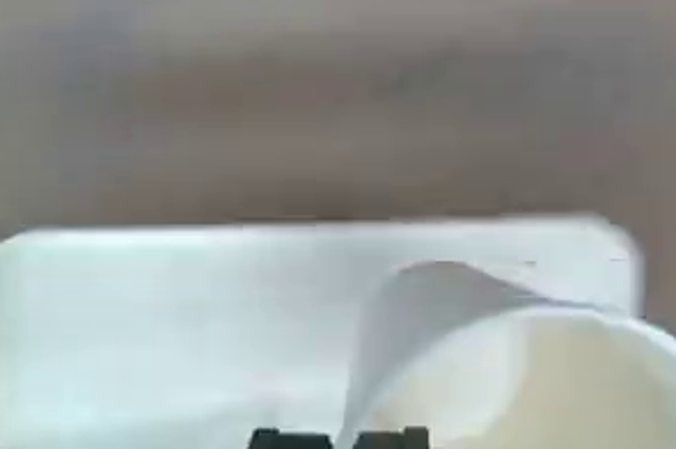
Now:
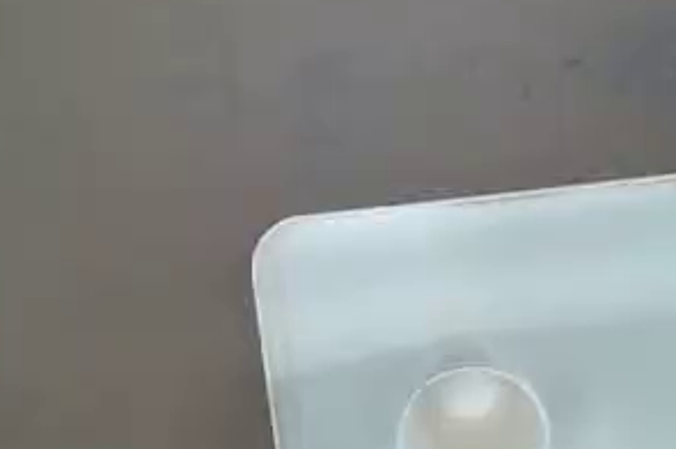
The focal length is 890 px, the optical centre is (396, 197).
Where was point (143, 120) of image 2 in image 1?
out of view
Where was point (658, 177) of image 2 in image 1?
[540, 217]
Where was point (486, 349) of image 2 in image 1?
[290, 423]
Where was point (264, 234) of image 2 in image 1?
out of view
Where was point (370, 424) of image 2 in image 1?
out of view
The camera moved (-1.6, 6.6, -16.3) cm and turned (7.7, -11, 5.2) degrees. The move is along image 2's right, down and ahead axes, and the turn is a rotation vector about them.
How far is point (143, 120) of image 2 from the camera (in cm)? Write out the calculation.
In image 1: out of view, so can't triangulate
Depth by eye ≈ 56.0 cm
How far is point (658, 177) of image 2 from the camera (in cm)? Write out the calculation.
In image 1: (540, 217)
Lens distortion: small
With the camera's turn undone = (540, 217) rotated by (-7.7, 11, -5.2) degrees = (733, 320)
Shift in y = 320 − 177 = 143 px
Pixels from centre = 320 − 197 = 123 px
Depth = (focal length × move down − pixels from centre × move ahead) ÷ shift = (890 × 6.6 − 123 × (-16.3)) ÷ 143 = (5874 − (-2004.9)) ÷ 143 = 7878.9 ÷ 143 = 55.1 cm
